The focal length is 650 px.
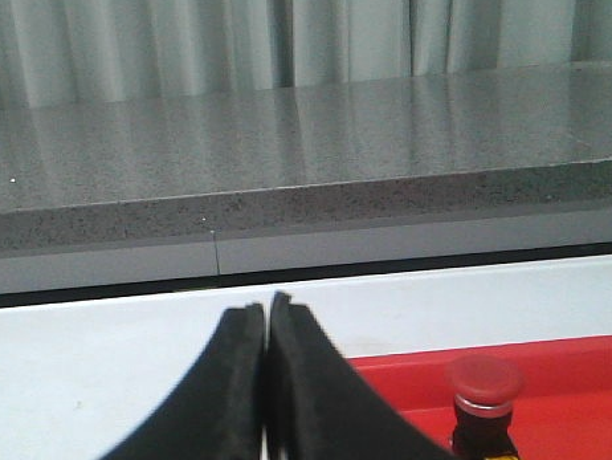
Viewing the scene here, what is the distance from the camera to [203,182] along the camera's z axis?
0.636 m

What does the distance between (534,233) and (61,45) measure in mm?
873

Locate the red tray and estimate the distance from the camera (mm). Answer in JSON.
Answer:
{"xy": [608, 439], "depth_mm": 417}

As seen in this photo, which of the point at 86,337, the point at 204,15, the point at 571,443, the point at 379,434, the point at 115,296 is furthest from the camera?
the point at 204,15

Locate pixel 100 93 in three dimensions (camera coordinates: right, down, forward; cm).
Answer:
(-37.0, -24.5, 114.5)

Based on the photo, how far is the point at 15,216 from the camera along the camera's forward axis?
0.587 m

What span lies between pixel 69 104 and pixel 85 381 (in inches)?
30.50

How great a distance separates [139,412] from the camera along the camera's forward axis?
0.460m

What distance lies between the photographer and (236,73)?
116.7 centimetres

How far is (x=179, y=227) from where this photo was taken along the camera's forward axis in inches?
23.92

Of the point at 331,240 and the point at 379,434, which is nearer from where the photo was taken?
the point at 379,434

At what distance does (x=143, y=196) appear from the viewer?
0.602 m

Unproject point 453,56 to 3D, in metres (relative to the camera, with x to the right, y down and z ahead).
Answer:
(0.264, -0.312, 1.184)

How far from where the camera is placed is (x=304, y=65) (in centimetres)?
115.7

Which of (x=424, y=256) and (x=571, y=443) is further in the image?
(x=424, y=256)

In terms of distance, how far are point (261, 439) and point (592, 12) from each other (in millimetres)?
1321

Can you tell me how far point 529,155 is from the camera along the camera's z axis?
0.665m

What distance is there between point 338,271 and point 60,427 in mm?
297
